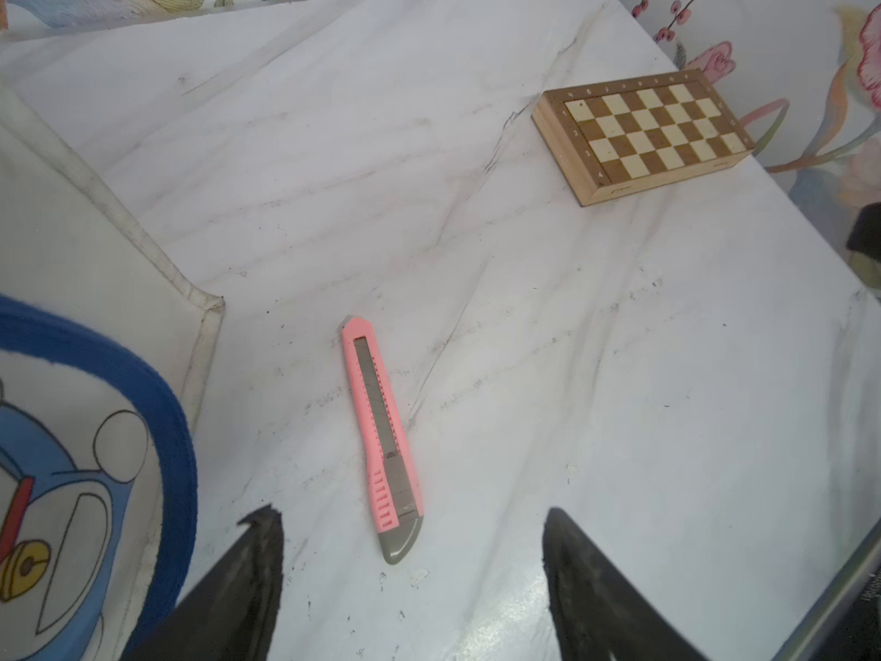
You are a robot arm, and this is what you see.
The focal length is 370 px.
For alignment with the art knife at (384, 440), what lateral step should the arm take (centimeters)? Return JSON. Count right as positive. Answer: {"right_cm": -2.2}
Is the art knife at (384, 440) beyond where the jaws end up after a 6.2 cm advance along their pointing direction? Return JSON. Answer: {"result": true}
